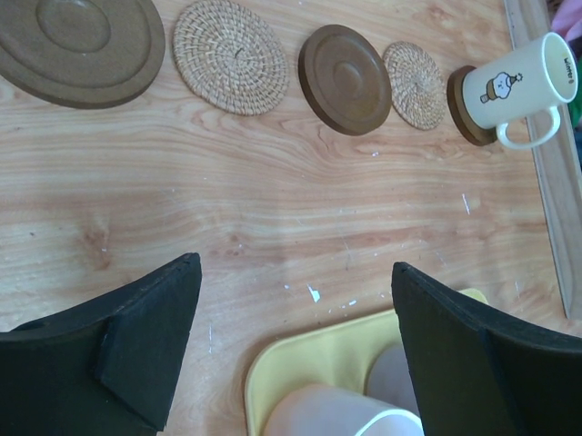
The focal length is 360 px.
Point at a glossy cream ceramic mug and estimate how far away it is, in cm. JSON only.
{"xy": [534, 79], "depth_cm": 38.5}
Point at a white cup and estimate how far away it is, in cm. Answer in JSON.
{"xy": [318, 409], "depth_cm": 22.8}
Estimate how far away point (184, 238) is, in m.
0.248
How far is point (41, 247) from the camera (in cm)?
20.3
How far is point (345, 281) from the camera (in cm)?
31.9
